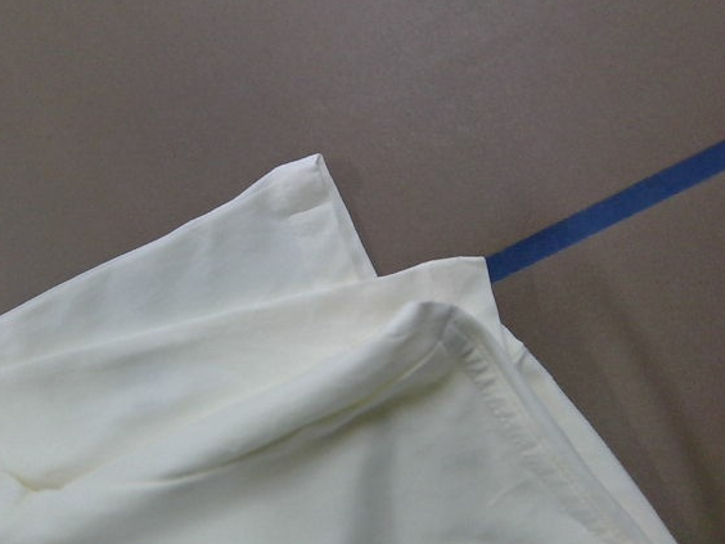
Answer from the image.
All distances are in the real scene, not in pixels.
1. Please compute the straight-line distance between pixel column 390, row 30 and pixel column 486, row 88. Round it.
It's about 2 in.
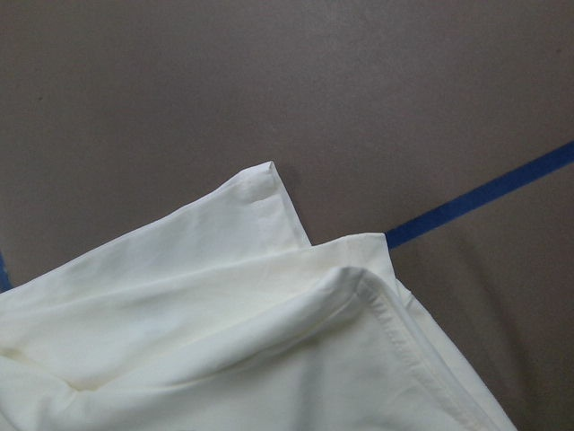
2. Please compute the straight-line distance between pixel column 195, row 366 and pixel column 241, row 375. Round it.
It's about 1 in.
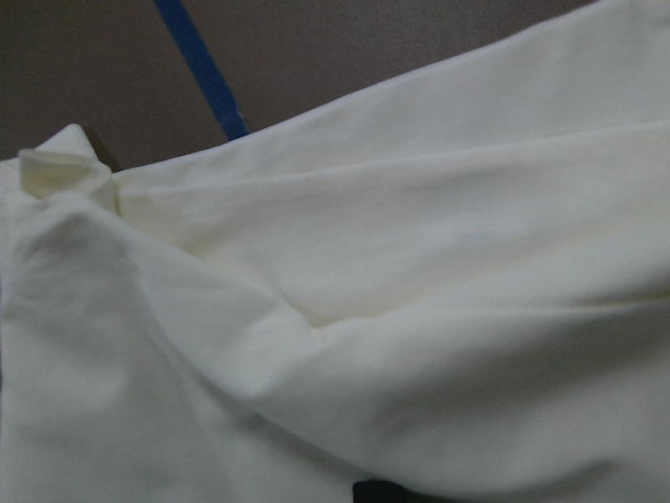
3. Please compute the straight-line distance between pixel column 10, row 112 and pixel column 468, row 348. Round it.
It's about 8 in.
